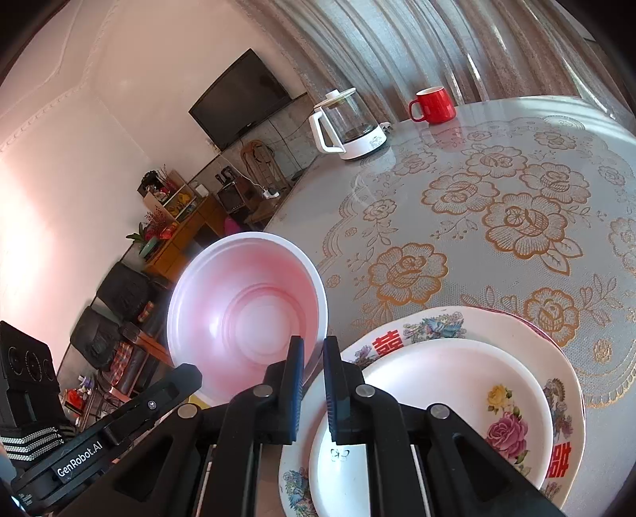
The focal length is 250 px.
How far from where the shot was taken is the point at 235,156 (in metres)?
2.183

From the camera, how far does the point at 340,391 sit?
0.080 m

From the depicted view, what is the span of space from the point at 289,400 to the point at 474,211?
0.949ft

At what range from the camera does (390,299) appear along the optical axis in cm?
23.8

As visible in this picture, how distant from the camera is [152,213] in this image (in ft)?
8.044

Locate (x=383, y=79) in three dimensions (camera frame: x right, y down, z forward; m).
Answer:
(0.484, -1.343, 1.201)

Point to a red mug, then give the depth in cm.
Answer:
[433,105], 43.0 cm

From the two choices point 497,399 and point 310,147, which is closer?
point 497,399

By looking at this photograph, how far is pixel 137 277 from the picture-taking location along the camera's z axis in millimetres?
2216

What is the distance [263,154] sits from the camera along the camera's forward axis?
2.030 metres

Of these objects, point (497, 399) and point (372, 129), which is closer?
point (497, 399)

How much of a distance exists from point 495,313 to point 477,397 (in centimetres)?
5.6

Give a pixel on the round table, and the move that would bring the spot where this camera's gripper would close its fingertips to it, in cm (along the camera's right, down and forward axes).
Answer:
(496, 207), offset (22.1, -12.1, 9.4)

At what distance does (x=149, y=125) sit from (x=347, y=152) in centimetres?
299.3

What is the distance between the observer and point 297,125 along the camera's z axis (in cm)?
177.5

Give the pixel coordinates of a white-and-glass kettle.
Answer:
(349, 123)

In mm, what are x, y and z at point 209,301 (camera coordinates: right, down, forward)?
(-79, 18, 174)

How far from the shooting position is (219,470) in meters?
0.043

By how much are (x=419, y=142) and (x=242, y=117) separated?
1966mm

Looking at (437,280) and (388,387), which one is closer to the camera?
(388,387)
